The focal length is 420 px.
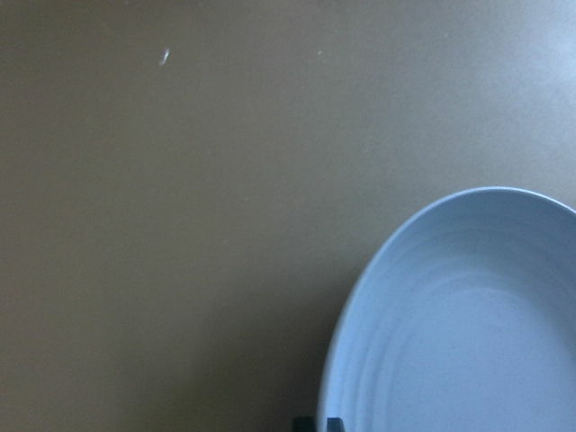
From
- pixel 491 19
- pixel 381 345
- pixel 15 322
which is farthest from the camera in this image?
pixel 491 19

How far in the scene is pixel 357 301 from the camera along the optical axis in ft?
0.60

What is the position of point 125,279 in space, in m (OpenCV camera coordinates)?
(-0.069, 0.026, 0.176)

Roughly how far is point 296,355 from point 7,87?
0.17 meters

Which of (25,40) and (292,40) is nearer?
(25,40)

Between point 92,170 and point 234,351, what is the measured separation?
10.1 centimetres

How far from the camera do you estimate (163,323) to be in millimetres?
176

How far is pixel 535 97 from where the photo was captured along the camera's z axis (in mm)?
274

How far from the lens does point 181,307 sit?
0.18 m

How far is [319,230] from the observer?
0.21 m

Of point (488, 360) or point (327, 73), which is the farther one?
point (327, 73)

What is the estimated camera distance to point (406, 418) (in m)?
0.19

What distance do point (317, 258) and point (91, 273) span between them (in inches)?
3.93

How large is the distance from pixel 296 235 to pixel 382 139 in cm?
7.6

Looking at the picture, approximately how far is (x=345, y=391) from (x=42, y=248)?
138mm

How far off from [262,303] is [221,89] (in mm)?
108

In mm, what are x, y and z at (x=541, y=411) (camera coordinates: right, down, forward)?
(127, 97, 210)

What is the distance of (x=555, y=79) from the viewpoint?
0.933 feet

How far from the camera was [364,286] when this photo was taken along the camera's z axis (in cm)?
18.4

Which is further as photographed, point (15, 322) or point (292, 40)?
point (292, 40)

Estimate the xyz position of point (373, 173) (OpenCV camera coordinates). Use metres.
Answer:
(0.046, -0.024, 0.224)

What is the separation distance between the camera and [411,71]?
250mm

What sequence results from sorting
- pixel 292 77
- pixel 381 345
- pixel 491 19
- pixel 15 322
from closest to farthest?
pixel 15 322 < pixel 381 345 < pixel 292 77 < pixel 491 19
